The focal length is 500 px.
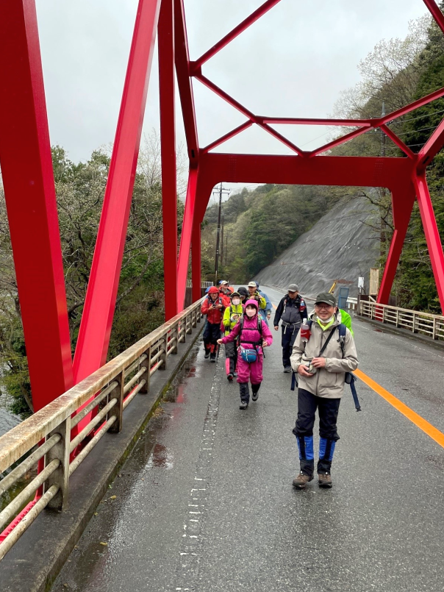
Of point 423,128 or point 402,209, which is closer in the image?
point 402,209

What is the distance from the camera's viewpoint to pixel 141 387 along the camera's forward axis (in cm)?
695

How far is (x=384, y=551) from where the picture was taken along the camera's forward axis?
324 cm

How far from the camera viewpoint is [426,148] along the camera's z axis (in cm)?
1670

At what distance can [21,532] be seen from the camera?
2834 millimetres

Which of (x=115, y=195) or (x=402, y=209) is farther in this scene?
(x=402, y=209)

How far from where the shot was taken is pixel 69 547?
311 centimetres

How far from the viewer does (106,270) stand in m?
5.61

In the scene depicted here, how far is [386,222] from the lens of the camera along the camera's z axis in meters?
30.1

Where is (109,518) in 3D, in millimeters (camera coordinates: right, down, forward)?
(-800, 1568, 3624)

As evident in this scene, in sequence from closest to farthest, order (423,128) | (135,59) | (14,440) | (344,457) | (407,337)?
1. (14,440)
2. (344,457)
3. (135,59)
4. (407,337)
5. (423,128)

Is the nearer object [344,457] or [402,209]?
[344,457]

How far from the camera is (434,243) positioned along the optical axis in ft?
51.6

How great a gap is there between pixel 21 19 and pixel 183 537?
139 inches

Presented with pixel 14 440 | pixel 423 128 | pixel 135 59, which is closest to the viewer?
pixel 14 440

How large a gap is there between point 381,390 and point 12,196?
263 inches

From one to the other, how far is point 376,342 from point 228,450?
1166 centimetres

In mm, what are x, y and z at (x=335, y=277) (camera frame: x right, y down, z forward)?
(11641, -1912, 51807)

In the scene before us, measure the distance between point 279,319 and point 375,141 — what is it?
36025 millimetres

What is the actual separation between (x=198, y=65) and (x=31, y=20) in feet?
35.5

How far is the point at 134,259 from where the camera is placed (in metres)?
25.7

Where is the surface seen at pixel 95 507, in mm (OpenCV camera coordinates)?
(-928, 1548, 3757)

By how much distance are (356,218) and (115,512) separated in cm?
5692
